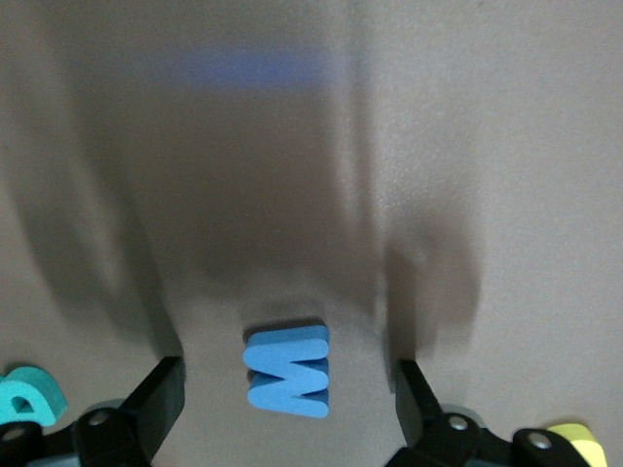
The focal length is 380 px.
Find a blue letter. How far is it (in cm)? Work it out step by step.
Pixel: (286, 371)
Opposite edges: (249, 368), (327, 369)
Size in the image = √((327 - 249)² + (369 - 368)²) = 78 px
Real size ≈ 2.9 cm
Depth = focal length · real size / size in the image = 380 · 2.9 / 78 = 14.1 cm
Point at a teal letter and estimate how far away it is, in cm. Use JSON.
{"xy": [23, 393], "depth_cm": 15.1}
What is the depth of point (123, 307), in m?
0.140
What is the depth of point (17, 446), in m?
0.093
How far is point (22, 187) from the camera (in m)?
0.123
